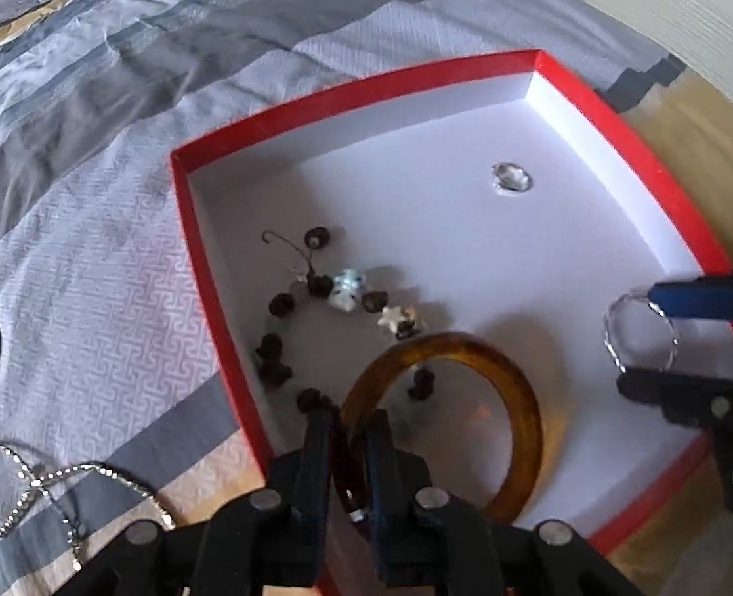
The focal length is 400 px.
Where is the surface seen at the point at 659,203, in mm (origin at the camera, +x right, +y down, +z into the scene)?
(144, -48, 156)

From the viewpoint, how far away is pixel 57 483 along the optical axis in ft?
0.40

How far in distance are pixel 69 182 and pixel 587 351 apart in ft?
0.99

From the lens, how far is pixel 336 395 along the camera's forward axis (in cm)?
14.0

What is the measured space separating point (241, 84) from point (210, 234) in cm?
13.0

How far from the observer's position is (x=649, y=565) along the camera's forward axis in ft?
0.34

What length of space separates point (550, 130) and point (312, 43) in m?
0.18

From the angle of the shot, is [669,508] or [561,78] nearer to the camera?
[669,508]

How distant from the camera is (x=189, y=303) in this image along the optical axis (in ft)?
0.52

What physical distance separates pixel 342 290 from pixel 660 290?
5.47 inches

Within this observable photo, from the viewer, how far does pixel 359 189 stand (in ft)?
0.60

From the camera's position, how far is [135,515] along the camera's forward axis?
11.9 centimetres

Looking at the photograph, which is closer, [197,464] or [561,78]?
[197,464]

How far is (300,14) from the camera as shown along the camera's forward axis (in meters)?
0.28

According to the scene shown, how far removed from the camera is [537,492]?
0.12 metres

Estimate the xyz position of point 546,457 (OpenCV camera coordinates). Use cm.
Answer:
(6.7, 5.8, 13.0)

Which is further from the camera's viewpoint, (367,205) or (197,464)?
(367,205)

